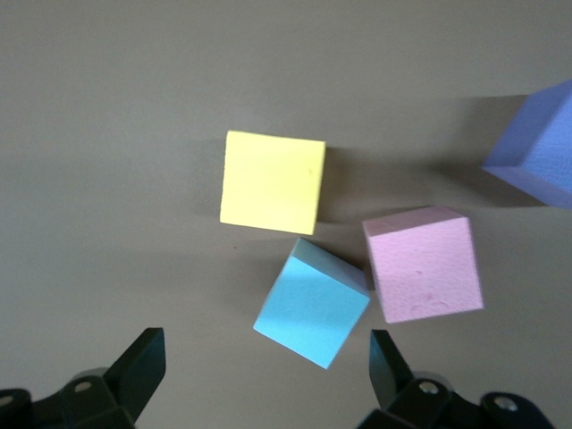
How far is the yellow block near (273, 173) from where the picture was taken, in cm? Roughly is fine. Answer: The depth is 22 centimetres.
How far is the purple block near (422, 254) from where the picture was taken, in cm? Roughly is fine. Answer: The depth is 21 centimetres.
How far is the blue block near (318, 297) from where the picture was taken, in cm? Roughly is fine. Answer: The depth is 23 centimetres.
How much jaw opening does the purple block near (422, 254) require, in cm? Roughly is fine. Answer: About 6 centimetres, judging by the image.
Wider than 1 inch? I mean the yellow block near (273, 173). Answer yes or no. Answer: Yes
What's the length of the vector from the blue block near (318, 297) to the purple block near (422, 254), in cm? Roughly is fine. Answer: It comes to 7 centimetres.
